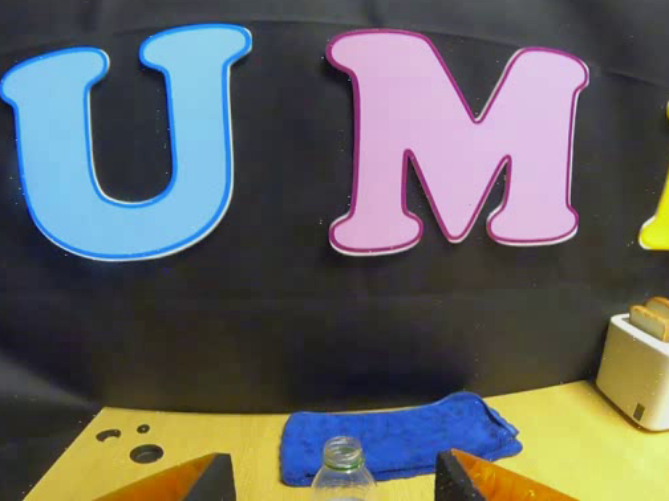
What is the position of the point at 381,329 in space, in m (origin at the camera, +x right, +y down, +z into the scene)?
(0.064, 0.120, 0.559)

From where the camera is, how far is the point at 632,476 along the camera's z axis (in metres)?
0.404

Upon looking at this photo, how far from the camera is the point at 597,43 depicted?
458 mm

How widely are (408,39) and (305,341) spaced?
45.8 cm

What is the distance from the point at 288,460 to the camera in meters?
0.513

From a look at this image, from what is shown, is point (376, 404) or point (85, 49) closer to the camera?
point (85, 49)

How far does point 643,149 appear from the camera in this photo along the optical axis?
1.657 ft

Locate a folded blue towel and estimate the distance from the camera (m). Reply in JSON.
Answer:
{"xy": [398, 436], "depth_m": 0.546}

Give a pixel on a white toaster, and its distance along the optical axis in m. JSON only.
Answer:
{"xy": [657, 371], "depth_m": 0.478}

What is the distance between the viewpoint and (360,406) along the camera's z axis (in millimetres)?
606

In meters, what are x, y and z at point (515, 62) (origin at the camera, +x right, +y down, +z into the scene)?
(0.232, -0.274, 0.459)

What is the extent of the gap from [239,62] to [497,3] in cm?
34.5

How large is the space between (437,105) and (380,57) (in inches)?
3.64

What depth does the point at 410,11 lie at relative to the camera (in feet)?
1.428

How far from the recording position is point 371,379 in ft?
1.930

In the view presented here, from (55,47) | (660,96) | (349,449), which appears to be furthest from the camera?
(660,96)

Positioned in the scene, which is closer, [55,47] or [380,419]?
[55,47]

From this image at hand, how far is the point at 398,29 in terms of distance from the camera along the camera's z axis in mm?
439

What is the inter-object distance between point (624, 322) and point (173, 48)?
81.2 cm
